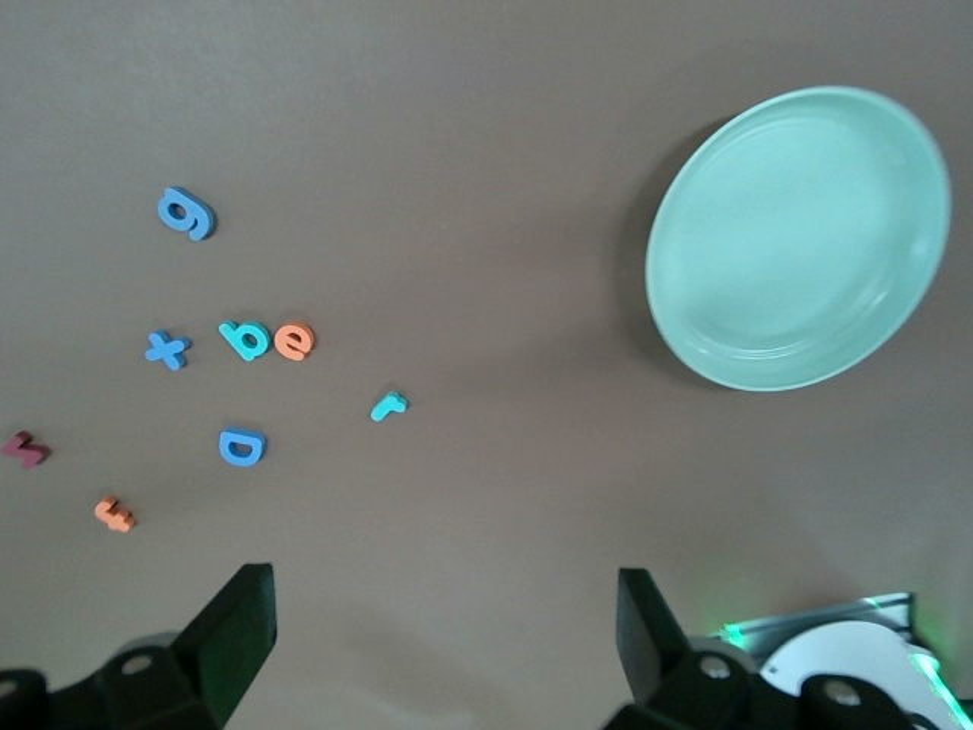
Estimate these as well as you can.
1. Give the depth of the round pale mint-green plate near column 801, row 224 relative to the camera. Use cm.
Somewhere near 39.6 centimetres.
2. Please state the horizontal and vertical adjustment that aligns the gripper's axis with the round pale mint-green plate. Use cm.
Adjust 22.4 centimetres right and 12.9 centimetres up.
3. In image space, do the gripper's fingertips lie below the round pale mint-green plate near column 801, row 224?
Yes.
